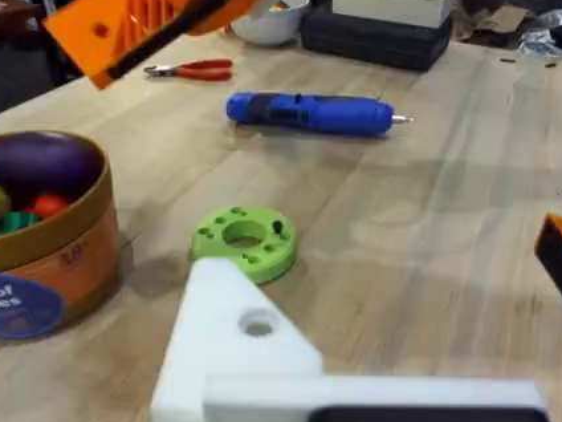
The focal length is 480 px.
Prompt: Wider than 0.02 metres? I mean the screwdriver. (yes/no)
Response: Yes

Prompt: Hey, which is nearer the camera, the holder or the screwdriver?
Response: The holder

Prompt: Quick question, how long is the screwdriver? Answer in metres.
Response: About 0.235 metres

